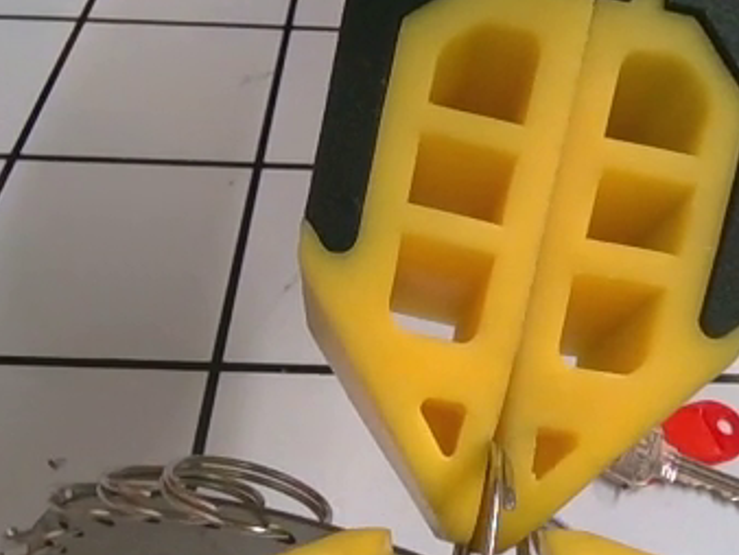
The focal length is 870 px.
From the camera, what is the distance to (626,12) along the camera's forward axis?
0.091 meters

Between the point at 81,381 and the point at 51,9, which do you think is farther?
the point at 51,9

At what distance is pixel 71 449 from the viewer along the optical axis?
27.8cm

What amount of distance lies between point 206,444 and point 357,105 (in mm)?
204

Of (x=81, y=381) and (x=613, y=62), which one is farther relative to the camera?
(x=81, y=381)

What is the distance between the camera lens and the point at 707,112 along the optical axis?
9.2 cm

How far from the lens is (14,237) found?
0.338m

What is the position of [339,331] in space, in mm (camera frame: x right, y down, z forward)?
(-3, 6, 94)

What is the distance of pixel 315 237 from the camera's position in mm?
94

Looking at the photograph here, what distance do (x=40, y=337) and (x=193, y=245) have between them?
6.2 cm

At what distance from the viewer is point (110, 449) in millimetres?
278

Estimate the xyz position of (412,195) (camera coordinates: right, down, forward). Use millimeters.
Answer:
(5, -10, 104)

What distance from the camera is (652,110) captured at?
9.9 cm

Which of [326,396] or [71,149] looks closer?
[326,396]

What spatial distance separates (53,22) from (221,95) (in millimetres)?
103

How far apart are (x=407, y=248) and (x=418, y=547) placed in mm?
179

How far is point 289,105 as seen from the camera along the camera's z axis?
0.387m
